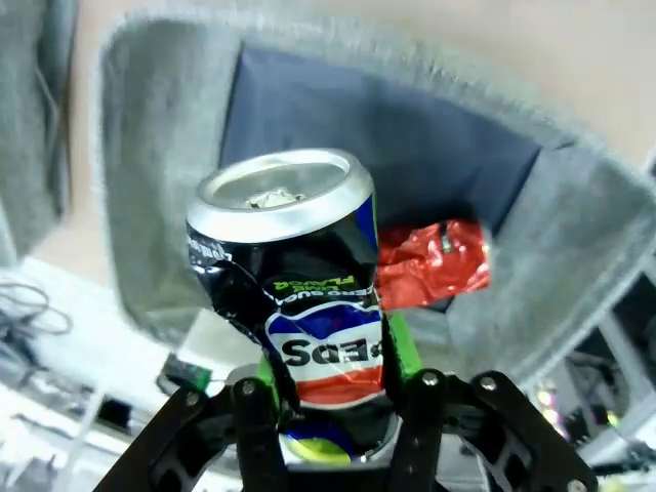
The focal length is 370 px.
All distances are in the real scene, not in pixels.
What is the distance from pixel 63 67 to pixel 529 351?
1.281 ft

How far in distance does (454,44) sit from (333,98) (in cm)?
8.4

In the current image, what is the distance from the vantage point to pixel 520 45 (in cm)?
18.9

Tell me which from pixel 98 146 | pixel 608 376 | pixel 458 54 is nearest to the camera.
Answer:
pixel 98 146

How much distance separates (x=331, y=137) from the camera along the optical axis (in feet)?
0.756

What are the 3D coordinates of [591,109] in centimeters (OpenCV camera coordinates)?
(18.7, -10.2, 20.3)

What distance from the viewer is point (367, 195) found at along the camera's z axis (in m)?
0.094

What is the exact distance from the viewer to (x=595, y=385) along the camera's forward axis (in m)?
1.166

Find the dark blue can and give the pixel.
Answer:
(297,297)

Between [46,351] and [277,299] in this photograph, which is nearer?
[277,299]

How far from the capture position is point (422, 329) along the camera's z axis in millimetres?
308

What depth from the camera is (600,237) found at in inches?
7.20

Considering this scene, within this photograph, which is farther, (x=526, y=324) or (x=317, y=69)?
(x=526, y=324)

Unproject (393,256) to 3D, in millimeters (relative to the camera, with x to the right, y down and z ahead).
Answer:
(41, 3, 233)

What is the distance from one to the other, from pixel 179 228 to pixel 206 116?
0.091 metres

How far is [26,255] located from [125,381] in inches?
22.10

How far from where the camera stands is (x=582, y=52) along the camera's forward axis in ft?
0.598

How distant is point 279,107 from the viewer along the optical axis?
0.220 metres

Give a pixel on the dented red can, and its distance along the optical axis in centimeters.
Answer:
[431, 263], 22.8 centimeters
